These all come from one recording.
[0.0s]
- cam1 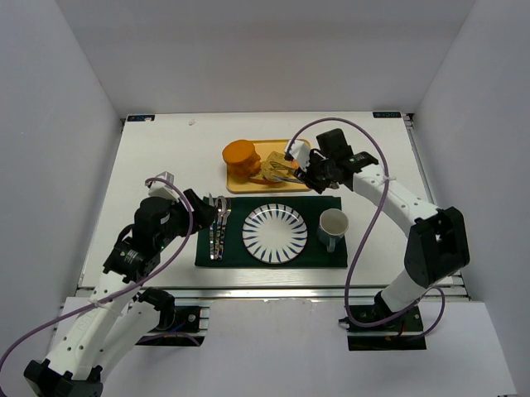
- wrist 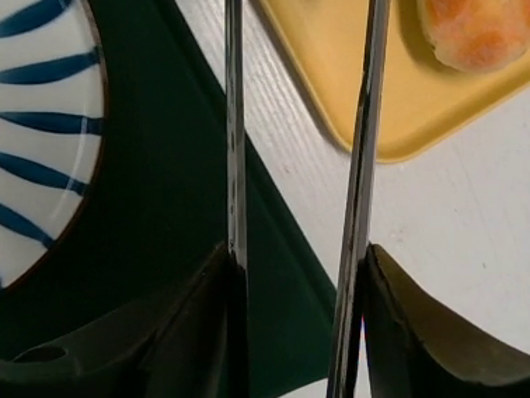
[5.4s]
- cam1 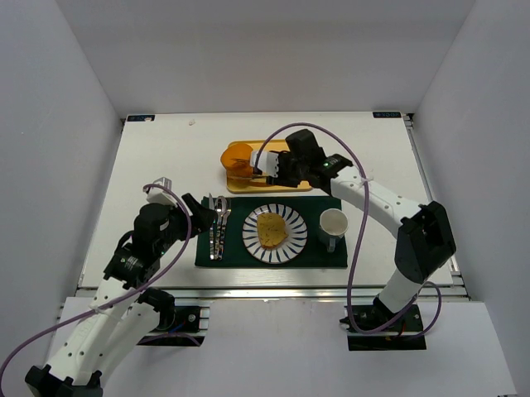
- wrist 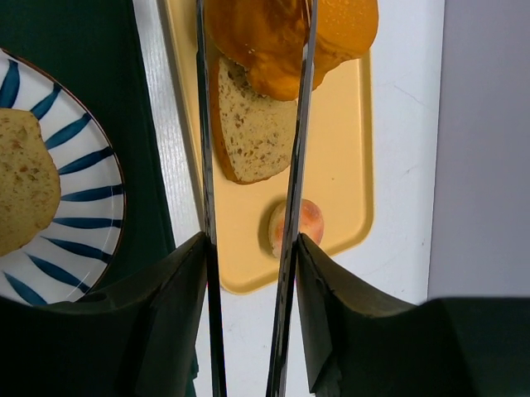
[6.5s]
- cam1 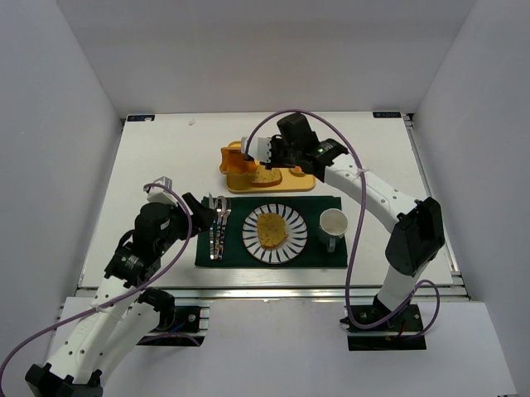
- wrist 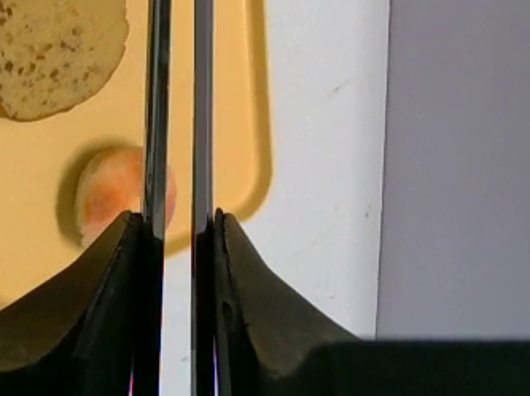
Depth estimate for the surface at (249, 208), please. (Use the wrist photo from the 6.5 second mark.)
18.1 inches
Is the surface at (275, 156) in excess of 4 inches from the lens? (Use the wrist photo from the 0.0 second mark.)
yes
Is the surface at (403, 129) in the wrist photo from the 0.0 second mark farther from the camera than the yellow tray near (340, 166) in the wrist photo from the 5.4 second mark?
no
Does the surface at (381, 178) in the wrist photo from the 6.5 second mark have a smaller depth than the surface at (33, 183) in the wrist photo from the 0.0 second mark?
no
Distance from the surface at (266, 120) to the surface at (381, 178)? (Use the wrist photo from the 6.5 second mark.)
7.1 inches
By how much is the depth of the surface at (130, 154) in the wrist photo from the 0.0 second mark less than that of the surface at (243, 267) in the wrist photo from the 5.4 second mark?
3.9 inches
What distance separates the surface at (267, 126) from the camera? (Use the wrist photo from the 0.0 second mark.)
10.5 inches
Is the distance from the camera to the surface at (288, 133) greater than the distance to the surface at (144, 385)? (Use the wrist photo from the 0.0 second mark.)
yes
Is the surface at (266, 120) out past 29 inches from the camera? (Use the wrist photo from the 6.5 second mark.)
no
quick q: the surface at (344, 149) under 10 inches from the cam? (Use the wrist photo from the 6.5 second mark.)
no
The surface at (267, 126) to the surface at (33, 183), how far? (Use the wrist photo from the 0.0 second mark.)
4.2 inches
